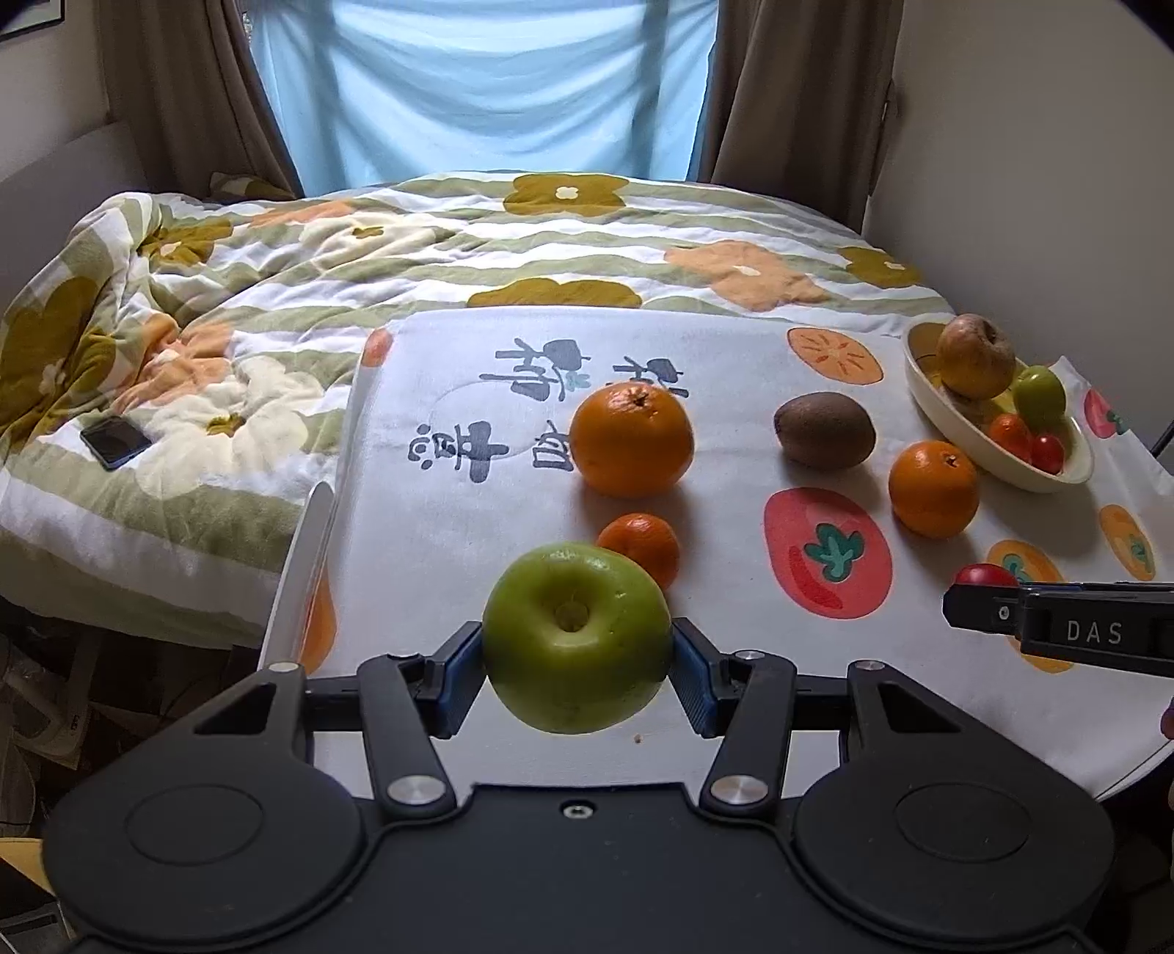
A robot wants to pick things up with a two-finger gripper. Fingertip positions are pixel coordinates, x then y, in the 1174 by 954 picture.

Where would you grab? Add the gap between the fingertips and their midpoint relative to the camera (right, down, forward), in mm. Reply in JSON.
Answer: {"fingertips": [[877, 459], [977, 543]], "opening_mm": 81, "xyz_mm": [204, -5, 273]}

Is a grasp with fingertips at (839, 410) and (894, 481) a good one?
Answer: No

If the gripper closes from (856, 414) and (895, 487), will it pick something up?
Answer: No

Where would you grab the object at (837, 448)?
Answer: [[751, 419], [880, 450]]

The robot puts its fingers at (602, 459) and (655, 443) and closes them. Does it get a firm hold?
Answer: No

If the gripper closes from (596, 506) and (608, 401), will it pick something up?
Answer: Yes

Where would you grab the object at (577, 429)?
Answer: [[558, 422], [710, 476]]

